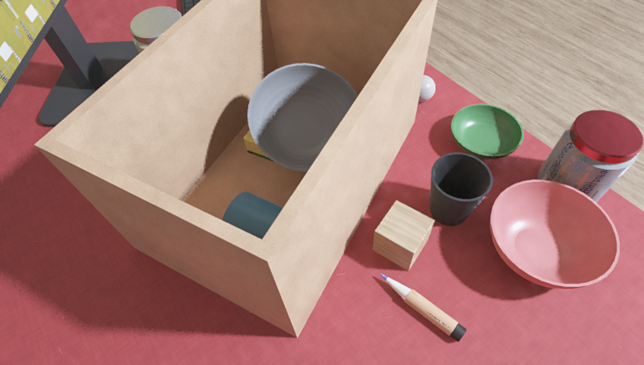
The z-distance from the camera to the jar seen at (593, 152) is forty-eight centimetres.
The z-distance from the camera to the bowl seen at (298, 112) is sixty-one centimetres.
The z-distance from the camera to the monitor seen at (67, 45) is sixty-seven centimetres.
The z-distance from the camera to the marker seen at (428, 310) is forty-eight centimetres.
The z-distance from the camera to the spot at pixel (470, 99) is sixty-nine centimetres.
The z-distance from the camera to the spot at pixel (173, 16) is sixty-three centimetres.
